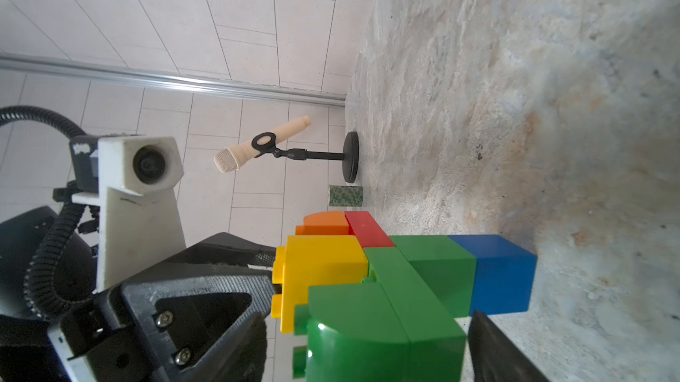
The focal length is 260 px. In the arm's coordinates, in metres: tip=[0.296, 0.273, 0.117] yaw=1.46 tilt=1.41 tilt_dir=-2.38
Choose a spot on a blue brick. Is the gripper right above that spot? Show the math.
Blue brick: at (504, 276)
Where the gripper would land: (602, 309)
Gap right in the picture ≈ -0.034 m
Gap up in the picture ≈ 0.008 m
Picture right, in the arm's axes = (cos(yaw), sin(yaw)) = (cos(1.46), sin(1.46)) = (0.111, 0.994)
Picture up, in the arm's axes = (-sin(yaw), cos(yaw)) = (-0.994, 0.111)
Move = gap right * picture right + gap up * picture up = -0.034 * (0.111, 0.994) + 0.008 * (-0.994, 0.111) = (-0.012, -0.033) m
New position = tip + move = (0.296, 0.273) + (-0.012, -0.033) = (0.284, 0.240) m
Distance to move = sqrt((-0.012)^2 + (-0.033)^2) = 0.035 m
Lined up (within 0.02 m)? 0.035 >= 0.02, so no
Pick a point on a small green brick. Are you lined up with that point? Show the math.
Small green brick: at (444, 263)
Where the gripper would land: (602, 309)
Gap right in the picture ≈ -0.032 m
Gap up in the picture ≈ 0.016 m
Picture right, in the arm's axes = (cos(yaw), sin(yaw)) = (cos(1.46), sin(1.46)) = (0.111, 0.994)
Picture up, in the arm's axes = (-sin(yaw), cos(yaw)) = (-0.994, 0.111)
Move = gap right * picture right + gap up * picture up = -0.032 * (0.111, 0.994) + 0.016 * (-0.994, 0.111) = (-0.019, -0.030) m
New position = tip + move = (0.296, 0.273) + (-0.019, -0.030) = (0.277, 0.243) m
Distance to move = sqrt((-0.019)^2 + (-0.030)^2) = 0.036 m
Lined up (within 0.02 m)? 0.036 >= 0.02, so no
